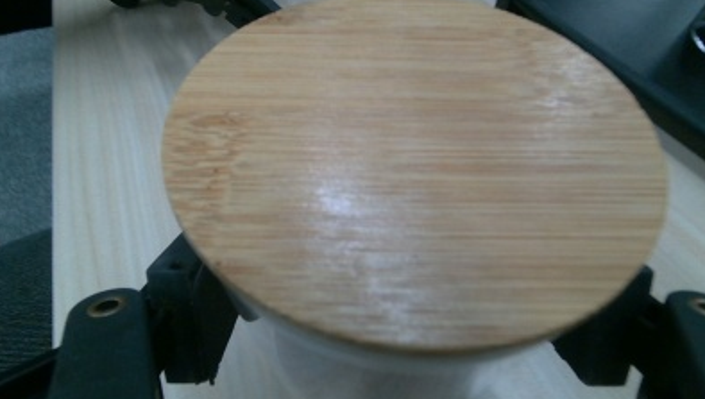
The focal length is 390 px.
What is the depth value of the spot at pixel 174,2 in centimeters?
18.1 centimeters
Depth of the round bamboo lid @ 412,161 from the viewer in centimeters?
4.7 centimeters
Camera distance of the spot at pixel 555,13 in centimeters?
21.8 centimeters
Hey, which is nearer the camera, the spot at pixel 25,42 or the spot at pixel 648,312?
the spot at pixel 648,312
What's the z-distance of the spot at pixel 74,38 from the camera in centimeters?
23.7 centimeters
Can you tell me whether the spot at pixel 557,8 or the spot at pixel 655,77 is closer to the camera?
the spot at pixel 655,77
